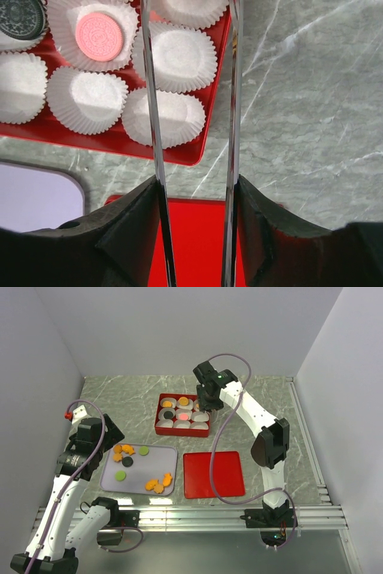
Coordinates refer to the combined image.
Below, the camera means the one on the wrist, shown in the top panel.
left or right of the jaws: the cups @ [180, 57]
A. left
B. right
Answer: A
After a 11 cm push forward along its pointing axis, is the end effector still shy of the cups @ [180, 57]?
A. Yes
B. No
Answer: A
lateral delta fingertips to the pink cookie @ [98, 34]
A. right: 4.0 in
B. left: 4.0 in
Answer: B
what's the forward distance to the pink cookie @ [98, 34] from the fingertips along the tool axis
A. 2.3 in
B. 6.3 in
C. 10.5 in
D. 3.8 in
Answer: B
